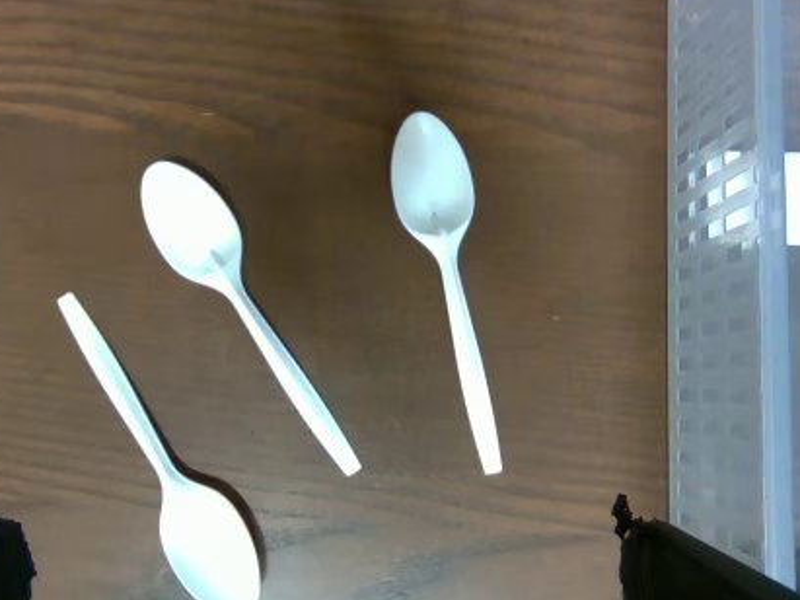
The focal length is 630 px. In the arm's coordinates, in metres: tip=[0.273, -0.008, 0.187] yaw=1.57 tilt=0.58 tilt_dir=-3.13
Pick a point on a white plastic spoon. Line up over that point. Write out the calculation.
White plastic spoon: pixel (433, 182)
Spot straight below the gripper: (320, 455)
Error right in the picture: about 0.051 m
Error up in the picture: about 0.127 m
Picture right, in the arm's axes = (cos(yaw), sin(yaw)) = (cos(1.57), sin(1.57)) = (0.001, 1.000)
Picture up, in the arm's axes = (-sin(yaw), cos(yaw)) = (-1.000, 0.001)
Move = error right * picture right + error up * picture up = 0.051 * (0.001, 1.000) + 0.127 * (-1.000, 0.001) = (-0.127, 0.051) m
Target = tip + move = (0.273, -0.008) + (-0.127, 0.051) = (0.146, 0.043) m
Length of the move = sqrt((-0.127)^2 + 0.051^2) = 0.137 m
Already lined up (within 0.02 m)? 0.137 >= 0.02, so no
